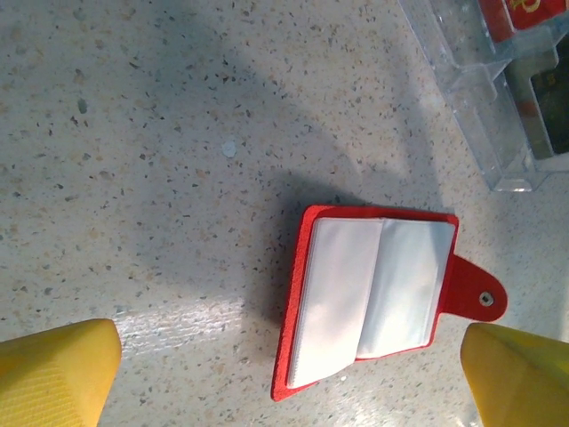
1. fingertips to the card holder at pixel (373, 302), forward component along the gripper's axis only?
10.9 cm
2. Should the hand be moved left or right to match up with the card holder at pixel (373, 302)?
right
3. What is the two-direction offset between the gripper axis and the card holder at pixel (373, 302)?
right: 5.5 cm, down: 8.3 cm
